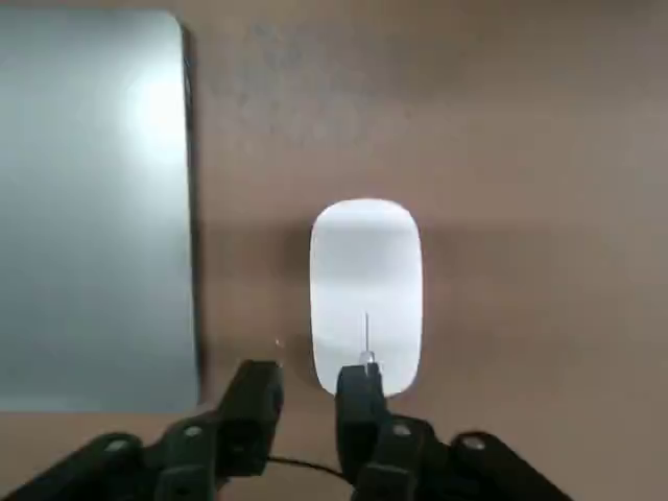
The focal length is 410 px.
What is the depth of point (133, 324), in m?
0.221
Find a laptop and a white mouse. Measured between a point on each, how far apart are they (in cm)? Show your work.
Laptop: at (98, 305), depth ≈ 21.9 cm
White mouse: at (365, 240), depth ≈ 21.5 cm
Gap across the image ≈ 15.0 cm
Depth gap = 21.9 - 21.5 = 0.4 cm
Total distance = √(gap across the image² + depth gap²) = √(15.0² + 0.4²) = 15.0 cm
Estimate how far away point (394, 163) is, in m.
0.218
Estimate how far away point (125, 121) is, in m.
0.203
